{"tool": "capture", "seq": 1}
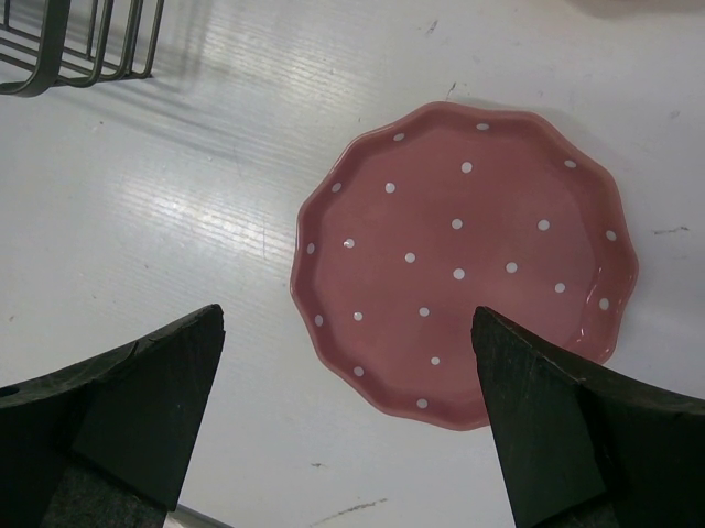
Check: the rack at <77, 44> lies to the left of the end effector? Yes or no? Yes
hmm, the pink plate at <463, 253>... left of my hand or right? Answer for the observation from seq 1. right
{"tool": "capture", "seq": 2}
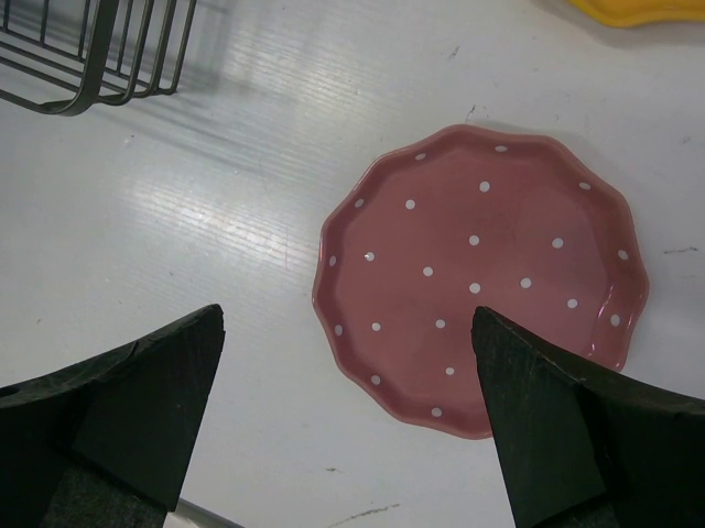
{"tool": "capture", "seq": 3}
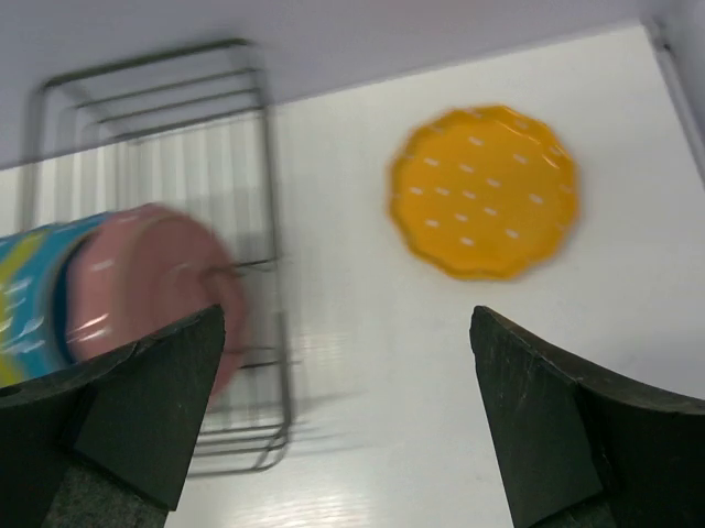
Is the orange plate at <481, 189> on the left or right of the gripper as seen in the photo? right
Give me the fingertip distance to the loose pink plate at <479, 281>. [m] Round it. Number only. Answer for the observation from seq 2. 0.15
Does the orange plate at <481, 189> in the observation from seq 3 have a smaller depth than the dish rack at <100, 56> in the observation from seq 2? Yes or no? No
